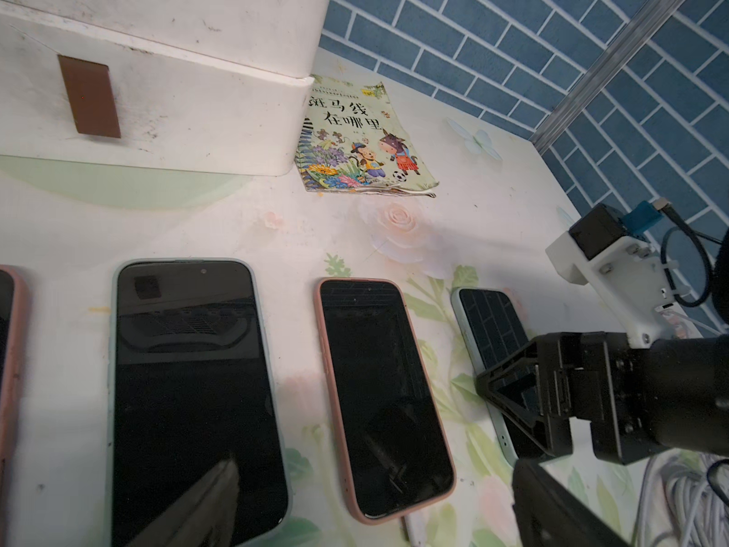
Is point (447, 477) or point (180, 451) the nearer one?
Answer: point (180, 451)
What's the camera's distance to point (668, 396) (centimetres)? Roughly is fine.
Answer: 14 cm
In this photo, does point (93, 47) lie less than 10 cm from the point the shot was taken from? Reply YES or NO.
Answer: NO
